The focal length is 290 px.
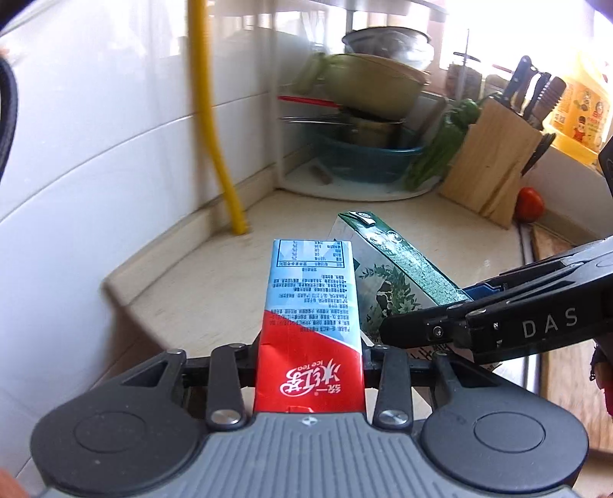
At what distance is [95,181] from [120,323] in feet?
0.58

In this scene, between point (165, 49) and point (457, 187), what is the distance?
50.3cm

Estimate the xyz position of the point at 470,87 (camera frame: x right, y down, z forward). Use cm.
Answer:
(31.6, -34.2, 40.9)

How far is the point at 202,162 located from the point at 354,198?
0.797 feet

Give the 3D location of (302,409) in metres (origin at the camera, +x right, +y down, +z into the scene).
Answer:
(-0.002, 0.047, 0.083)

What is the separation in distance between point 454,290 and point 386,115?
0.38 metres

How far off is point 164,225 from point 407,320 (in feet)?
1.00

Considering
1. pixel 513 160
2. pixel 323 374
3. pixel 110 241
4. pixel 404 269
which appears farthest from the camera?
pixel 513 160

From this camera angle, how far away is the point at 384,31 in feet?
1.05

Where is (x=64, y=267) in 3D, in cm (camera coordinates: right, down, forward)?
(-24.5, 0.5, 20.9)

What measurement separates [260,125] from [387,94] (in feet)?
0.66

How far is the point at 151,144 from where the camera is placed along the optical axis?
255mm

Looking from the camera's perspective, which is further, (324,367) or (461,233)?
(461,233)

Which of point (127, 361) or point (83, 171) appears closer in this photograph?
point (83, 171)

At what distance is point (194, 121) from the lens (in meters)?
0.29

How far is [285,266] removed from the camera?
12.5cm

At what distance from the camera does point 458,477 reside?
0.04 meters

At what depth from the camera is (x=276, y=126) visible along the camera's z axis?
0.40 m

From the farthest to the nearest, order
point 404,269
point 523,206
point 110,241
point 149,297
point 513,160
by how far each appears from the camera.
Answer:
1. point 523,206
2. point 513,160
3. point 149,297
4. point 110,241
5. point 404,269

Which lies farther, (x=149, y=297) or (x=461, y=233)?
(x=461, y=233)

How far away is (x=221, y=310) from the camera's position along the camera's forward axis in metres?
0.29

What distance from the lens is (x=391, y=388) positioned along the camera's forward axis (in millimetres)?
74

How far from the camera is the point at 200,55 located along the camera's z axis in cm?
23.7
